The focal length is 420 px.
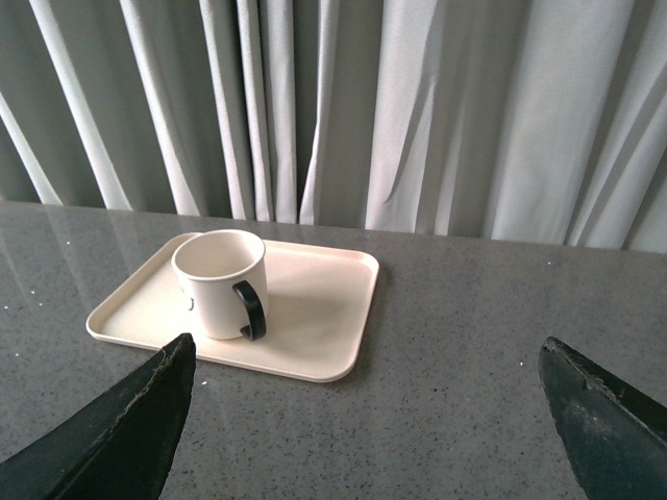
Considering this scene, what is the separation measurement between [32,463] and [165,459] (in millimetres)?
29

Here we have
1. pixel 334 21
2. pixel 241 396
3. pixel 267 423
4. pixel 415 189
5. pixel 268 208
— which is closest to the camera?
pixel 267 423

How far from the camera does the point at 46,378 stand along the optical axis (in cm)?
40.1

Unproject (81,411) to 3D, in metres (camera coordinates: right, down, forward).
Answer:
(-0.043, 0.027, 0.071)

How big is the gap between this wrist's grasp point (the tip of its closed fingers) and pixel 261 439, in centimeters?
28.6

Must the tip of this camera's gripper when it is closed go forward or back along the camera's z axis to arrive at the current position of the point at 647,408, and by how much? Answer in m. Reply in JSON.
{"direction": "back", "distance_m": 0.027}

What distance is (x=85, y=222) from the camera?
2.255 ft

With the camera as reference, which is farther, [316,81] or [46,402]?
[316,81]

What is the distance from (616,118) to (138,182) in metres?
0.70

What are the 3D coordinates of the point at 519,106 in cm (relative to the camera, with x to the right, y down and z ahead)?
(22.9, -18.3, 50.9)

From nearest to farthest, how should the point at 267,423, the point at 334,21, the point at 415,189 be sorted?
the point at 267,423 < the point at 334,21 < the point at 415,189

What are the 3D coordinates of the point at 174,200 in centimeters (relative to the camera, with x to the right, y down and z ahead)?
(-26.9, -9.2, 69.9)

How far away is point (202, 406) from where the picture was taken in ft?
1.22

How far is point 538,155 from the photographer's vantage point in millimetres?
526

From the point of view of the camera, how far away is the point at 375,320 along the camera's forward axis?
0.47 meters

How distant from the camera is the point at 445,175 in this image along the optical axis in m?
0.57

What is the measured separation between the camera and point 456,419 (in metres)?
0.36

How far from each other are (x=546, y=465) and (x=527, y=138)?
37.7 cm

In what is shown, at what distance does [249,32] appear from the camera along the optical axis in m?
0.51

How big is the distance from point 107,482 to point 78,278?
57.0cm

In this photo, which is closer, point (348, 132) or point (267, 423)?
point (267, 423)

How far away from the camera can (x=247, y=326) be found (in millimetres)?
420

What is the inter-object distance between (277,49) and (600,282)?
505mm

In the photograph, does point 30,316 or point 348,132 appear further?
point 348,132

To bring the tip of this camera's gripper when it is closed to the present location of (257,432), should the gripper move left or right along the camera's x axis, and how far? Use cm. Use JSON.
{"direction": "left", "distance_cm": 7.2}

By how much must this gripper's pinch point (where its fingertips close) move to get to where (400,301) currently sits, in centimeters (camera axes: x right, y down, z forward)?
(7.2, 3.3, 39.8)

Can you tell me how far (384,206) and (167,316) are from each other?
331 mm
